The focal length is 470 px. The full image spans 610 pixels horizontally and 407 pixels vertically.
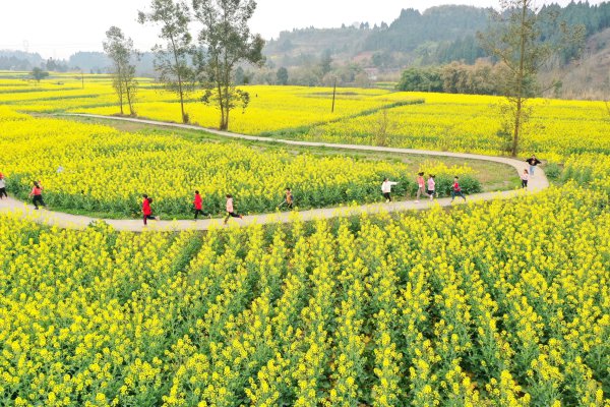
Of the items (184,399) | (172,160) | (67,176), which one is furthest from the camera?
(172,160)

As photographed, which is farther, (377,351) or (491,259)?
(491,259)

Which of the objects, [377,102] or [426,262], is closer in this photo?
[426,262]

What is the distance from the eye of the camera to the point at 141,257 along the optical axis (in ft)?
46.9

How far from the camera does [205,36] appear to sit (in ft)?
134

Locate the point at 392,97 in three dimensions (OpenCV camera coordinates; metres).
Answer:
(13.97, -16.88, 74.44)

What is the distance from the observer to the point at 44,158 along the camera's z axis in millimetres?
28500

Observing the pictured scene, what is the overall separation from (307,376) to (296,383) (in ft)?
1.75

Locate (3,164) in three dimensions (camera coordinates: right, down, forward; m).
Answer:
(-17.94, -2.33, 27.88)

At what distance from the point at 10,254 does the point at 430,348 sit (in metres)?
13.1

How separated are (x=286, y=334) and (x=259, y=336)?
23.5 inches

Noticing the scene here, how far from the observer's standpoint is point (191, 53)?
1758 inches

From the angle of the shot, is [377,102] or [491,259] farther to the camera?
[377,102]

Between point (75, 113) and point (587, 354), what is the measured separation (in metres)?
57.1

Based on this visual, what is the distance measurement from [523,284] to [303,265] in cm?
581

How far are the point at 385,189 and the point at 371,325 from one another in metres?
9.16

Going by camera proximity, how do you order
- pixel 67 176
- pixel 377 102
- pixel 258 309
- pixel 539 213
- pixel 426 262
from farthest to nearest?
pixel 377 102 → pixel 67 176 → pixel 539 213 → pixel 426 262 → pixel 258 309

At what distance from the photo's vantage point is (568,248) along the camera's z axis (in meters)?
14.1

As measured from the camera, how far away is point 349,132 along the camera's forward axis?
39938mm

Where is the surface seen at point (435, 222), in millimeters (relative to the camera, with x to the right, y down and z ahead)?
(4671, 672, 16750)

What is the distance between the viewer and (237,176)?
22906mm

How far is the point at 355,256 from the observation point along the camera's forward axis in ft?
48.0

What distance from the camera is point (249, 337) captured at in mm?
9938
